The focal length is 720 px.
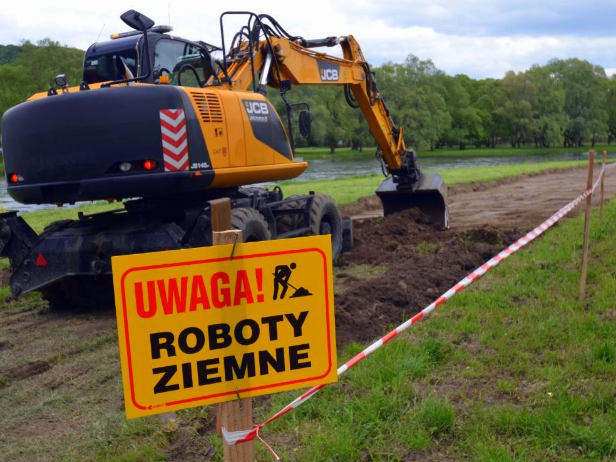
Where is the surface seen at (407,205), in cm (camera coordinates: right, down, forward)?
(189, -49, 1358)

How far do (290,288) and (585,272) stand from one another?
480 centimetres

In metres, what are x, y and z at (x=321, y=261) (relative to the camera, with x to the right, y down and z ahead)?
(0.05, 0.12, 2.82)

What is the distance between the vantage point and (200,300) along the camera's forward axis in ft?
8.59

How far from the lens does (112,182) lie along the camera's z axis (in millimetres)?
7151

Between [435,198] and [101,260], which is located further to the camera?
[435,198]

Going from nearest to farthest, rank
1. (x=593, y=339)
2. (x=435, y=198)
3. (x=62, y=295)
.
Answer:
(x=593, y=339) → (x=62, y=295) → (x=435, y=198)

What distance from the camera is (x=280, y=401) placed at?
4795mm

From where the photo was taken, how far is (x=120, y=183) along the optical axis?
716 centimetres

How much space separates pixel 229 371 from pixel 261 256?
0.45 meters

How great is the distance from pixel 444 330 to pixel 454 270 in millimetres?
3073

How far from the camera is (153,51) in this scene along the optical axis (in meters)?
7.98

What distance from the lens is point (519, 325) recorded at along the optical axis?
6.16 m

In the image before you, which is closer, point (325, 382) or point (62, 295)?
point (325, 382)

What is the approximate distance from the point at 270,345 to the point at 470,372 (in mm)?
2788

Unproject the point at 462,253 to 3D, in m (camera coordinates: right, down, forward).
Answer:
(2.13, 0.31, 9.85)

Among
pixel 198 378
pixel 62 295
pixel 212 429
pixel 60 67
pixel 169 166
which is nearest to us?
pixel 198 378

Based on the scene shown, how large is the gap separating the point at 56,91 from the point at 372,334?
169 inches

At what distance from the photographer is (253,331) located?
272 centimetres

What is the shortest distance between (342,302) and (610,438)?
3.66 meters

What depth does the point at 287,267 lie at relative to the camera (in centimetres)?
275

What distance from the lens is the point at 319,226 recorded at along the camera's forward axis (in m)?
10.2

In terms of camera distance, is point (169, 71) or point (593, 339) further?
point (169, 71)
